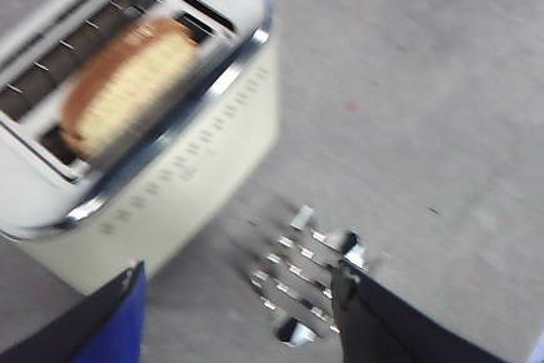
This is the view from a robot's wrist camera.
> Seen from the camera, would moving rightward make the gripper's sideways miss of the toaster worse?
yes
> With 12 o'clock as straight ahead, which is closer to the direction of the toaster for a viewer at the camera looking where it looks: 3 o'clock or 9 o'clock?
9 o'clock
